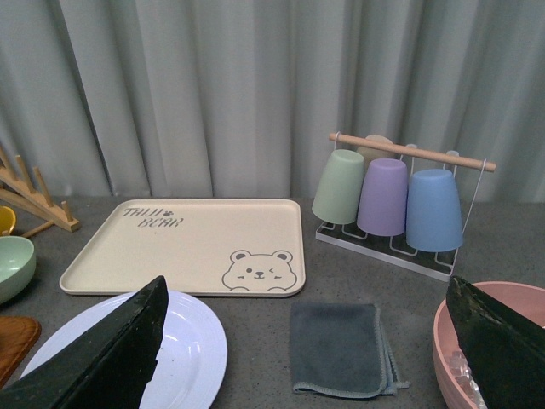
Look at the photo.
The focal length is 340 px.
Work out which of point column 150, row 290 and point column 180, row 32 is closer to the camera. Point column 150, row 290, I think.
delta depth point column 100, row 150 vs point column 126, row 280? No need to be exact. Estimated 8 inches.
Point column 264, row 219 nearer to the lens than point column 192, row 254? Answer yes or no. no
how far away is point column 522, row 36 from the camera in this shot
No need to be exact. Looks like 23 inches.
